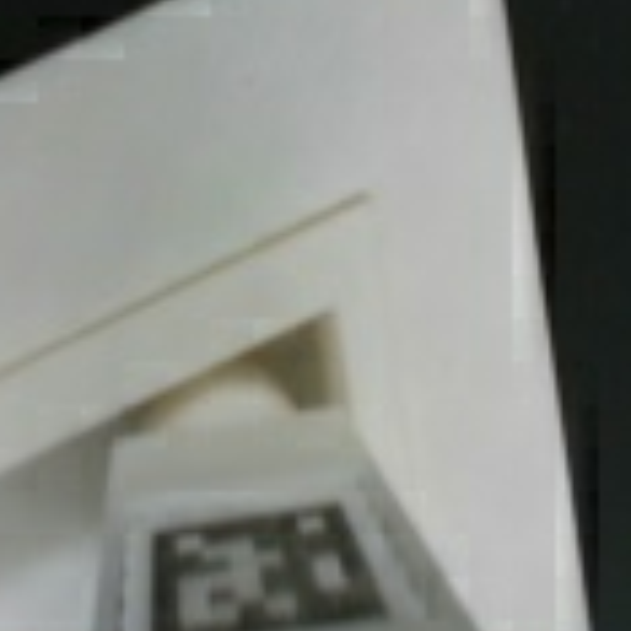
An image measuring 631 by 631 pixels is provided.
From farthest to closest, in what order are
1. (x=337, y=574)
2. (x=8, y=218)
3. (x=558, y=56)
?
(x=558, y=56)
(x=8, y=218)
(x=337, y=574)

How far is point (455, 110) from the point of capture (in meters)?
0.11

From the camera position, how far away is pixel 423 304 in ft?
0.37

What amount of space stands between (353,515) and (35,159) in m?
0.05

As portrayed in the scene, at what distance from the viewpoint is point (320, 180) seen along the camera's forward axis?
110 mm

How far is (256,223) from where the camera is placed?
109 mm

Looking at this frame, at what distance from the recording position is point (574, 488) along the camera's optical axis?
149 mm

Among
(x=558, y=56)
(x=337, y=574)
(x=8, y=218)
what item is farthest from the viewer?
(x=558, y=56)

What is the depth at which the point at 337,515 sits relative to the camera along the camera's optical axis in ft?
0.27

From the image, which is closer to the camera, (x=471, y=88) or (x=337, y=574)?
(x=337, y=574)

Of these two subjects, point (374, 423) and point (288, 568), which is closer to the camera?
point (288, 568)

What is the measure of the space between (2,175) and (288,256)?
0.04 meters

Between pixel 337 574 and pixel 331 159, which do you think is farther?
pixel 331 159

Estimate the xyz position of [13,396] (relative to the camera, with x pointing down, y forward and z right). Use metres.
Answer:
(0.006, 0.105, -0.038)

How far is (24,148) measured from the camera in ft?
0.34

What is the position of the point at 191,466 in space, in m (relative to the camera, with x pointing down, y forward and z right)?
(0.009, 0.093, -0.014)

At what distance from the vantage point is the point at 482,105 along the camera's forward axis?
0.11 meters

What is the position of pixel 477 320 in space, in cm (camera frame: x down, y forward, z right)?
(0.0, 11.5, 2.1)

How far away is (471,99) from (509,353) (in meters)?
0.02

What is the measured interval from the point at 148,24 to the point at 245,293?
23mm

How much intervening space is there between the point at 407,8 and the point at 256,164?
0.02 metres

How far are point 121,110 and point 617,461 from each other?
0.09m

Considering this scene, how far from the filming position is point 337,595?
72 millimetres
